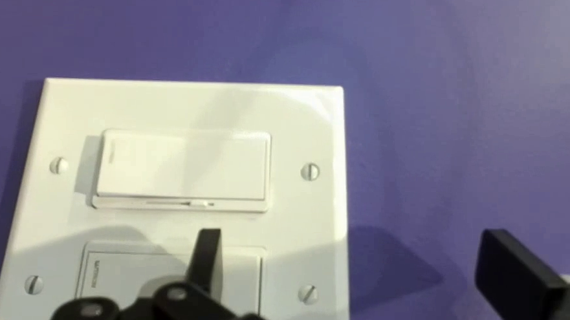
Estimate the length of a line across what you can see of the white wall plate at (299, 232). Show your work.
Physical span: about 12.5 cm
Edge pixels: (6, 243), (347, 243)
Span in the image = 347 - 6 = 341 px
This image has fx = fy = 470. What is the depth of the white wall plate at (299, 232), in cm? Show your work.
Distance from the camera = focal length * physical span / span in the image = 470 * 12.5 / 341 = 17.2 cm
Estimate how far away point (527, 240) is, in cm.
17.8
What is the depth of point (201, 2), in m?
0.22
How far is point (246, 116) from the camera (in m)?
0.19
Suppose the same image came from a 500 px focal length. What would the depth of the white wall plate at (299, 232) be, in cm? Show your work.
Distance from the camera = focal length * physical span / span in the image = 500 * 12.5 / 341 = 18.3 cm
